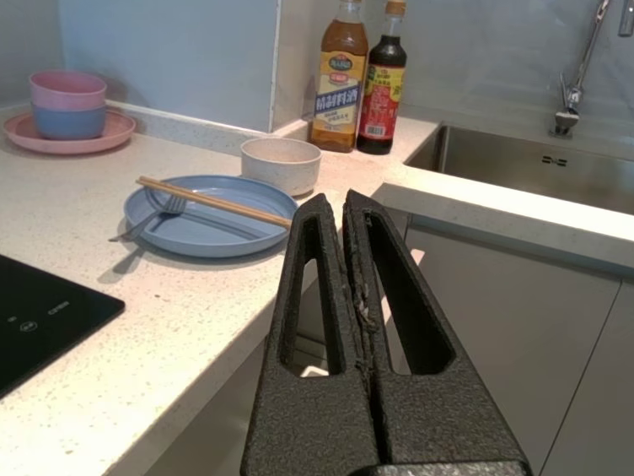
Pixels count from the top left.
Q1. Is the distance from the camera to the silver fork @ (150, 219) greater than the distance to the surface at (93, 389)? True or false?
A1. true

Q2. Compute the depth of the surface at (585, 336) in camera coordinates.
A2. 0.844 m

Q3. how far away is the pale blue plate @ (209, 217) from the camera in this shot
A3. 0.650 m

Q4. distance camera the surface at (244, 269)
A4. 0.567 m

